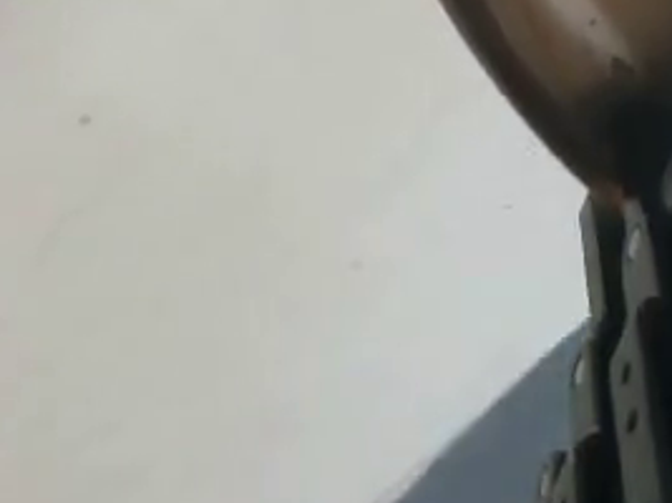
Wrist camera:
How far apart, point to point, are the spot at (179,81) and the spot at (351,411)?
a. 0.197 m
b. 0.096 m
a
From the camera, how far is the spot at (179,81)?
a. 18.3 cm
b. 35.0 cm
b
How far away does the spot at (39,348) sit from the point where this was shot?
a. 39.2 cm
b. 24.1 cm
a
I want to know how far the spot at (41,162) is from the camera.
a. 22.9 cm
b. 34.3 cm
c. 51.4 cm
b
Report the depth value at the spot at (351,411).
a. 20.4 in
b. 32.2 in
a
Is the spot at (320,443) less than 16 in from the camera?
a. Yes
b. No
b
